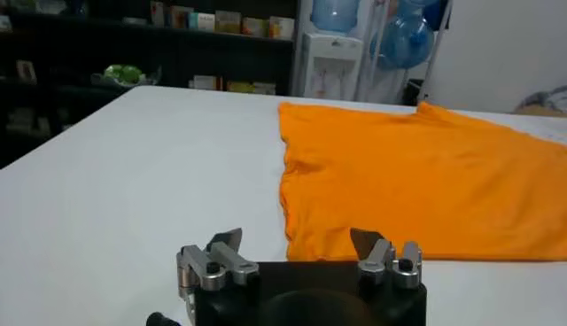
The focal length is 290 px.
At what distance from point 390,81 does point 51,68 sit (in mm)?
2133

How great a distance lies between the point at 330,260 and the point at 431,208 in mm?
153

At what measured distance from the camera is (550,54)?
6.463 ft

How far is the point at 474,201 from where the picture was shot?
34.5 centimetres

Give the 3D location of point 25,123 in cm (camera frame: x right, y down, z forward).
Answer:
(-166.8, -28.4, 186.8)

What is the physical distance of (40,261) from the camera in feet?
0.709

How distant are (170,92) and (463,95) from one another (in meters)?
2.124

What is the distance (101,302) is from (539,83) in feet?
9.090

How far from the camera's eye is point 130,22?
1597 mm

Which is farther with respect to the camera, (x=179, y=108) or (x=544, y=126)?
(x=544, y=126)

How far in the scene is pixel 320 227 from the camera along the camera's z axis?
27.6 centimetres

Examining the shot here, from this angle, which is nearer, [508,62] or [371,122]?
[371,122]

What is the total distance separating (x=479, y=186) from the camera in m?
0.381

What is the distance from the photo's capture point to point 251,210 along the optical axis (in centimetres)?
29.5

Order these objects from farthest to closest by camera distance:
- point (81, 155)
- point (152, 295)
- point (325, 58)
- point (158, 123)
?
point (325, 58) > point (158, 123) > point (81, 155) > point (152, 295)

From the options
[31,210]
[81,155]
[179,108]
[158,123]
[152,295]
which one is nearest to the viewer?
[152,295]

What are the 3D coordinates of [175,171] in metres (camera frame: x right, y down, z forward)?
(-0.129, 0.004, 0.349)

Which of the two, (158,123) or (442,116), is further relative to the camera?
(442,116)

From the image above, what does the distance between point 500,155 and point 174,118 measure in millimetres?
559

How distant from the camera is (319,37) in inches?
58.98

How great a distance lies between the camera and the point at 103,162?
0.353 metres

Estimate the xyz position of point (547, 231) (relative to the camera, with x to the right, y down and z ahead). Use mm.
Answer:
(275, 67, 303)

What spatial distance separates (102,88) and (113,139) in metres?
1.583
